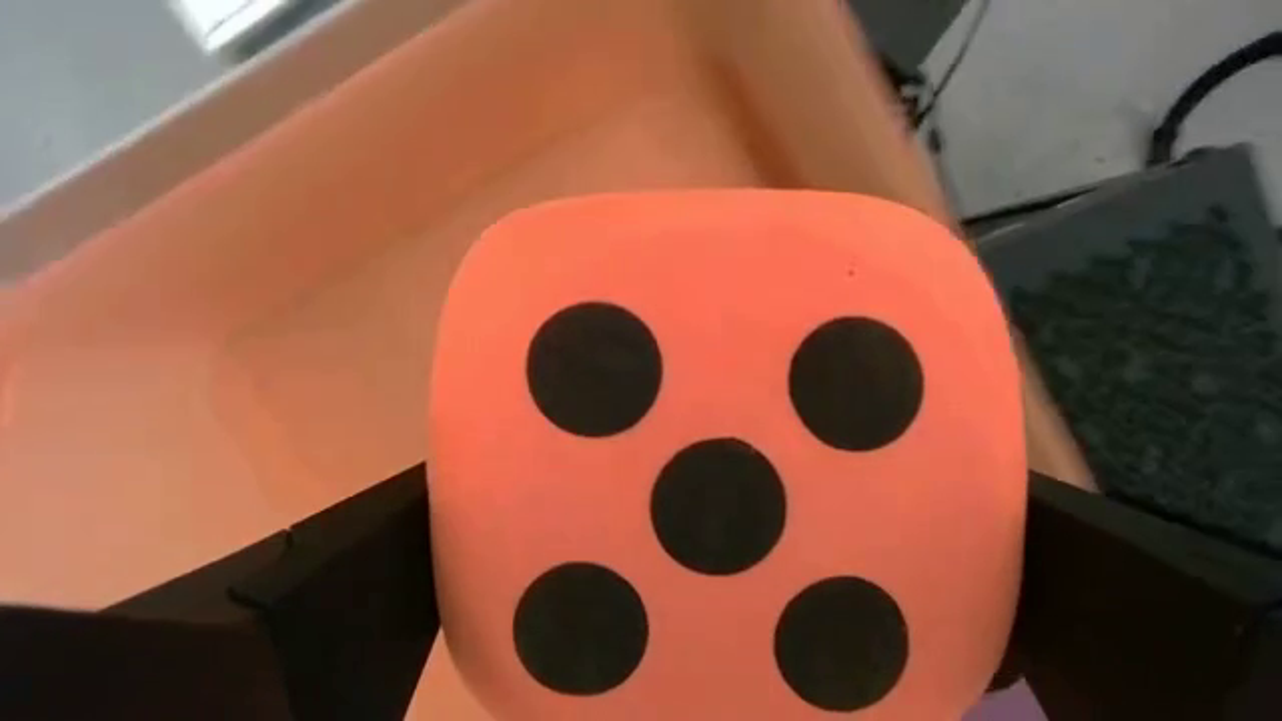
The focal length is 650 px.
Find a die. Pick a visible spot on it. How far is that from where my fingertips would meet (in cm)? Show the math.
Where the fingertips would meet: at (706, 474), depth ≈ 10.9 cm
Die: at (728, 471), depth ≈ 7.8 cm
Forward = object depth − fingertip depth = 7.8 − 10.9 = -3.1 cm
Right of the fingertips ≈ 0.0 cm
Down from the fingertips ≈ -0.6 cm
Distance = √(forward² + right² + down²) = √((-3.1)² + 0.0² + (-0.6)²) = 3.2 cm
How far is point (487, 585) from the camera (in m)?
0.08
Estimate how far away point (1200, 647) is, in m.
0.06
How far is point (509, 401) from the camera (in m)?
0.08
